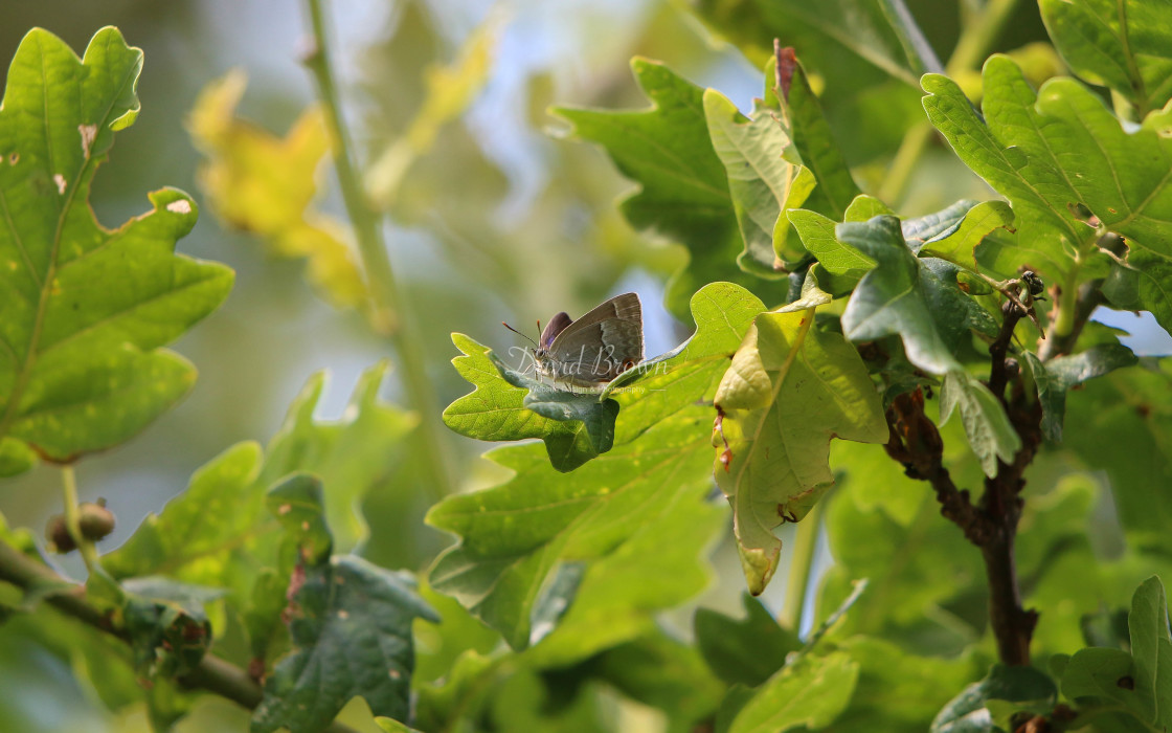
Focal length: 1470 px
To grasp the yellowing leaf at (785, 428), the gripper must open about 3.6 centimeters.
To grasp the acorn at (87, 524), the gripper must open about 0.9 centimeters.
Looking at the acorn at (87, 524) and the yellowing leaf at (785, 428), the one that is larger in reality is the yellowing leaf.
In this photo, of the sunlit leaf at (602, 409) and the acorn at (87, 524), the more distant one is the acorn.
